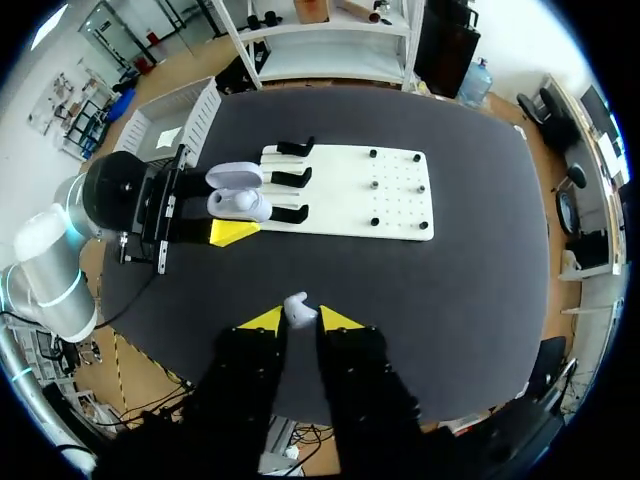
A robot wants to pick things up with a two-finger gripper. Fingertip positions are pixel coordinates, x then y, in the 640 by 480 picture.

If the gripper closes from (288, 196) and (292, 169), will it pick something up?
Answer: Yes

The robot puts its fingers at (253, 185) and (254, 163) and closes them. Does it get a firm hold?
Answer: No

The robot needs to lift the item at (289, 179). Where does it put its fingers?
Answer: [[291, 193], [295, 170]]

